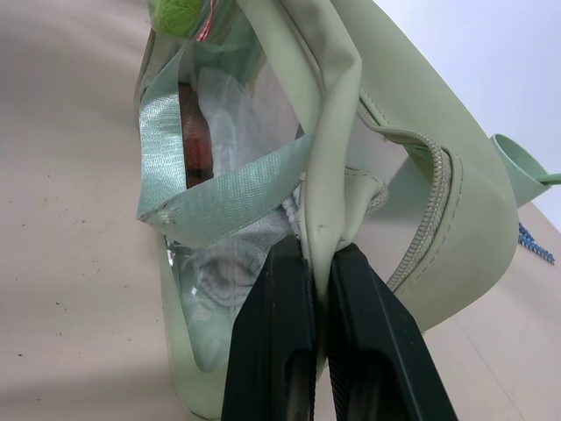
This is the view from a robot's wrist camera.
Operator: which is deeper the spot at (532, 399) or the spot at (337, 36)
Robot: the spot at (532, 399)
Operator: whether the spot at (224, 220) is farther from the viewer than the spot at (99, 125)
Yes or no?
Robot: no
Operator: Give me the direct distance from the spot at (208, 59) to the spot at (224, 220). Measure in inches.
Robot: 3.9 inches
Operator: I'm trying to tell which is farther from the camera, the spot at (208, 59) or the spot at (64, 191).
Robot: the spot at (64, 191)
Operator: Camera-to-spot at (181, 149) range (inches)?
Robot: 6.6 inches
